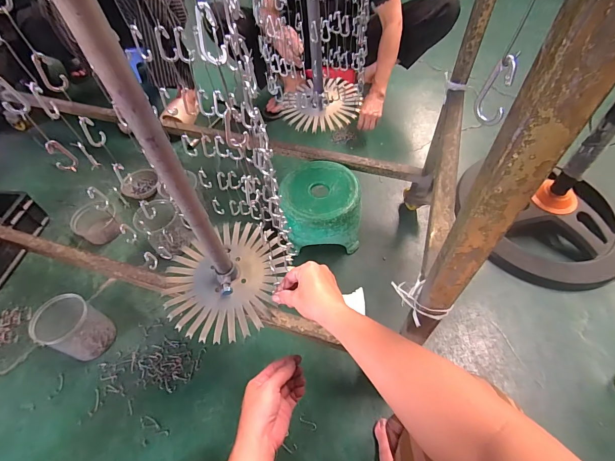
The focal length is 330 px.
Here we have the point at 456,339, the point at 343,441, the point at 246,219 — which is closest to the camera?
the point at 246,219

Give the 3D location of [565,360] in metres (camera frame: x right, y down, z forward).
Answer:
(0.574, 0.285, 0.724)

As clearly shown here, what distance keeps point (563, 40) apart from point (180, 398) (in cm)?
84.3

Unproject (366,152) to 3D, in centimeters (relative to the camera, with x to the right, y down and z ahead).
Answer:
(21.0, -27.7, 112.9)

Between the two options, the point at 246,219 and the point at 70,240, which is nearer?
the point at 246,219

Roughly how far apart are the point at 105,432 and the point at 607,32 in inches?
36.59

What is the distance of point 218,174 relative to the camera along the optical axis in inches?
20.05

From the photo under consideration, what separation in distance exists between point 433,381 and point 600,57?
0.292 metres

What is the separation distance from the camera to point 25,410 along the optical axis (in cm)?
74.5

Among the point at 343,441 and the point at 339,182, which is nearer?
the point at 343,441

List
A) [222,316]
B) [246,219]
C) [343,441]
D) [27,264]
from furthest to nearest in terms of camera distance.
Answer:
[27,264], [343,441], [246,219], [222,316]

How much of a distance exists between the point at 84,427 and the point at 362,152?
101.2 centimetres

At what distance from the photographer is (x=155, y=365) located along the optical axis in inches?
30.83

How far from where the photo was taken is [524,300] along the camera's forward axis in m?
0.802

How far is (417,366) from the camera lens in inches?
13.25

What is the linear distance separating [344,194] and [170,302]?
18.16 inches

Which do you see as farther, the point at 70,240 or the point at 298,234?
the point at 70,240

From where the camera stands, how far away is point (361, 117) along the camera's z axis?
107.4cm

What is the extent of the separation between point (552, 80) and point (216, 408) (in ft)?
2.638

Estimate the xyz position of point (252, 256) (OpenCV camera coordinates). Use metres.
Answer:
(-0.092, 0.042, 0.580)

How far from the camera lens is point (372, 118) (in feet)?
3.492

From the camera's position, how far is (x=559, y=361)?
722 mm

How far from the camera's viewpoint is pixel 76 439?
0.711 meters
